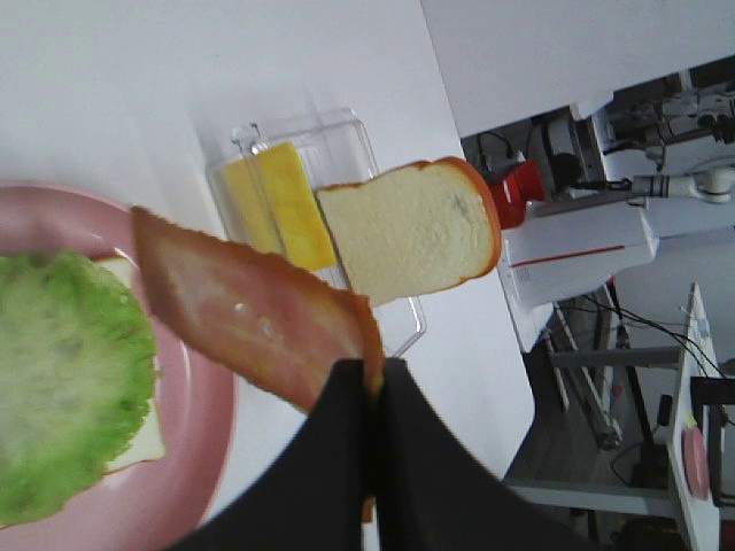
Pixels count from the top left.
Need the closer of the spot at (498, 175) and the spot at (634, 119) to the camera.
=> the spot at (498, 175)
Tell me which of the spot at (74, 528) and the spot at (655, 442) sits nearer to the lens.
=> the spot at (74, 528)
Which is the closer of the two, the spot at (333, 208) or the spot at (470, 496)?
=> the spot at (470, 496)
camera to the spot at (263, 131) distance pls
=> about 43.1 cm
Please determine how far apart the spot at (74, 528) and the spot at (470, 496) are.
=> about 27.5 cm
